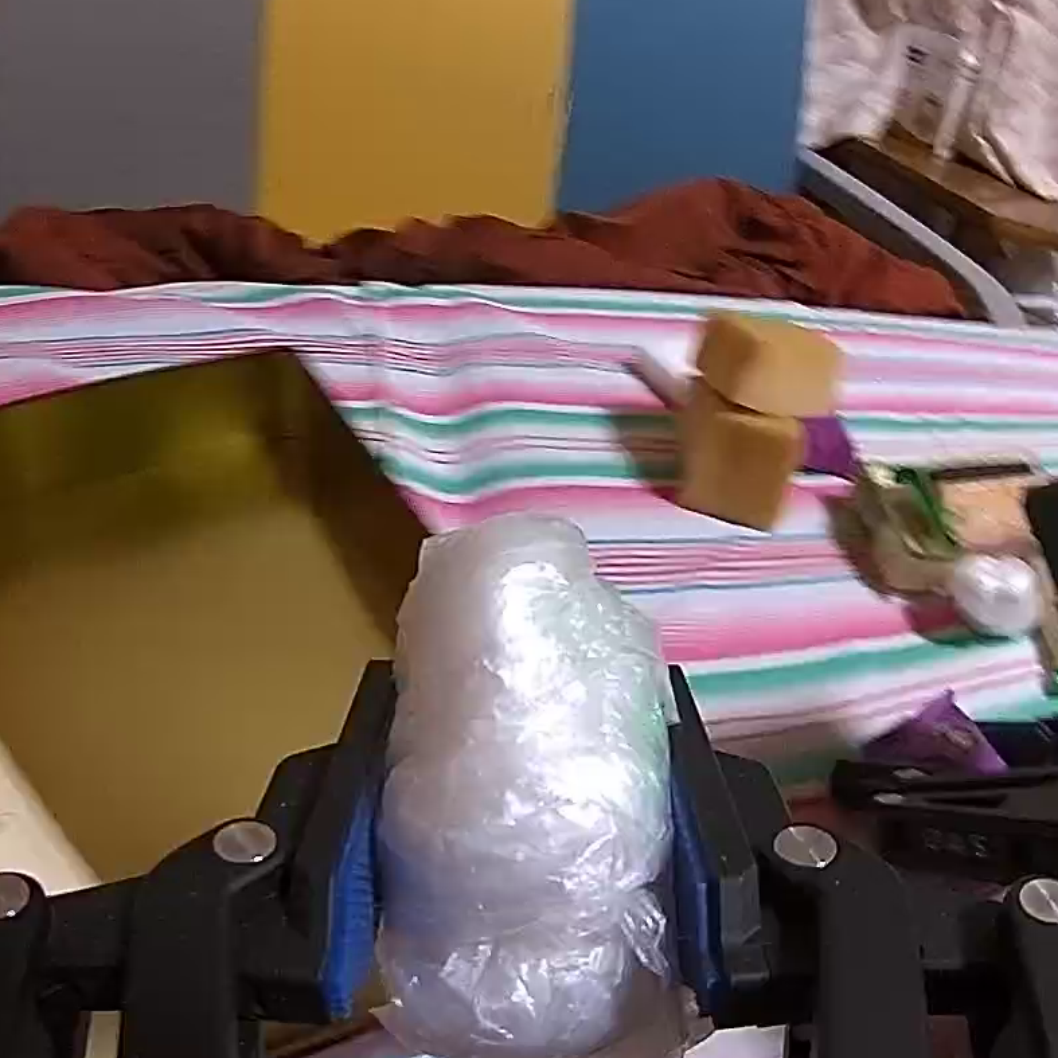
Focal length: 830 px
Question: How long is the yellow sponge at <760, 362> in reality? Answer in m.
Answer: 0.069

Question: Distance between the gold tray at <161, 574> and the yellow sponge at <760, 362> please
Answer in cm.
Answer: 27.2

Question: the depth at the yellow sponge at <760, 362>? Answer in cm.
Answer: 35.7

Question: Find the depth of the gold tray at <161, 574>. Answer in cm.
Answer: 31.2

